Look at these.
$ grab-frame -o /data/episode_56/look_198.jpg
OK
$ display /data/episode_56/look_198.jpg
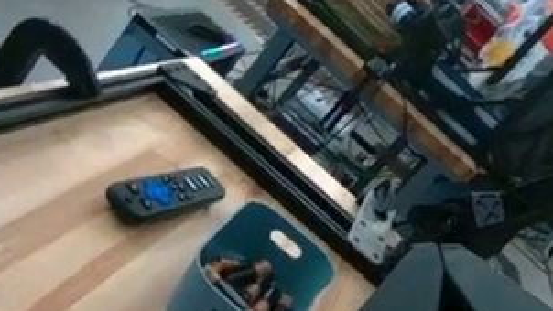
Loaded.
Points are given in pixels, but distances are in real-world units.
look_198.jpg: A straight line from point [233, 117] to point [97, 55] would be 2087 mm long.
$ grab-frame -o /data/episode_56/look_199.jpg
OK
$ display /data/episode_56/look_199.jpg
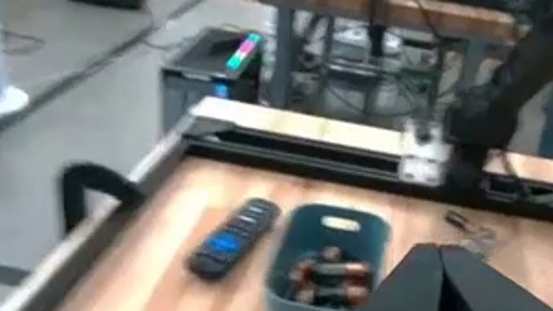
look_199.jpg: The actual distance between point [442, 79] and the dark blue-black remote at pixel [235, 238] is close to 2604 mm.
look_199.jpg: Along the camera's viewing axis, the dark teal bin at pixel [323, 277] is 599 mm out.
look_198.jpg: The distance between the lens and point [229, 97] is 851 mm.
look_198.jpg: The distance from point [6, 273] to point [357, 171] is 2832 mm.
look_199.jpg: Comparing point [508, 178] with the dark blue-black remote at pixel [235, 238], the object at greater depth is point [508, 178].
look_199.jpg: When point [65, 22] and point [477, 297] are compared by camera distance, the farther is point [65, 22].
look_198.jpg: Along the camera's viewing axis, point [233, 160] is 720 mm out.
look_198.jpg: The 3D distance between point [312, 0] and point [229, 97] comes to 1148 mm.
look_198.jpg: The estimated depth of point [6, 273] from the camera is 407 mm.
